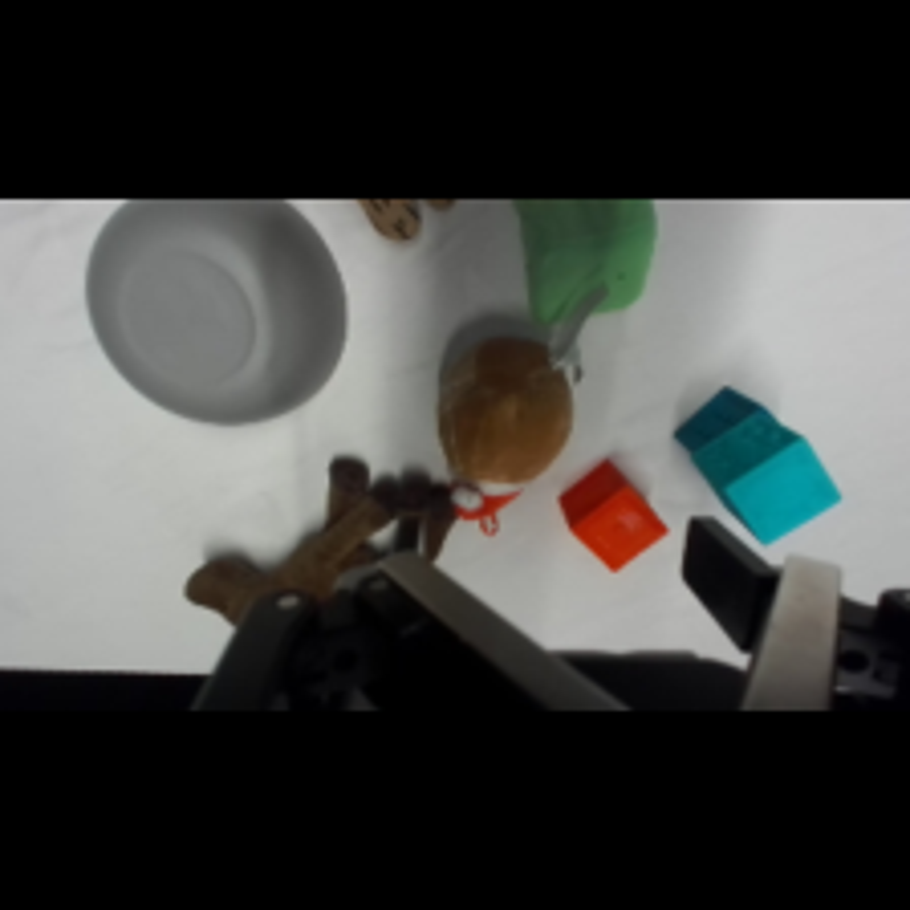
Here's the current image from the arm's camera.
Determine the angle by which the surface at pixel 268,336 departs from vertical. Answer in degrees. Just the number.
59
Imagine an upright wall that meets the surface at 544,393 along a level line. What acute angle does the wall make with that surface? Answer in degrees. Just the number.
52
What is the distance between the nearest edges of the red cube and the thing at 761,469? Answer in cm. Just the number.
4.2
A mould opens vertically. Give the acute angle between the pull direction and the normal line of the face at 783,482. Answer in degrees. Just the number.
3
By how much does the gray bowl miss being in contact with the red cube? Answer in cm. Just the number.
20.6
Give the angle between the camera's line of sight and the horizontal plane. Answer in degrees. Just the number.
69
